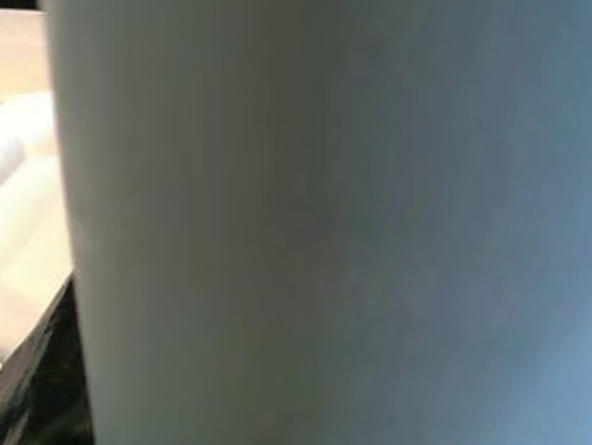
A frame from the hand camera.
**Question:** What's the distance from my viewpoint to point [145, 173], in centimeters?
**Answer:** 5.2cm

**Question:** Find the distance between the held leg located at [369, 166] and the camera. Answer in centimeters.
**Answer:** 4.8cm

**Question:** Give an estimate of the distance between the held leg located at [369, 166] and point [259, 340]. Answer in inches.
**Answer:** 0.7in

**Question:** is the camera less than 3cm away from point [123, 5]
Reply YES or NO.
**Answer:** NO

